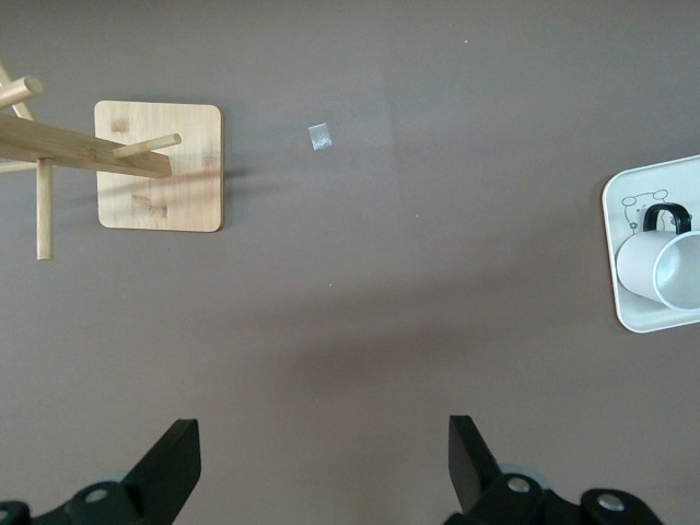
gripper advance needed to reach the small scrap at (318, 138) (centimeters): 39.3
jaw alignment to the small scrap at (318, 138) (centimeters; positive means right and up): (-3.4, 19.3)
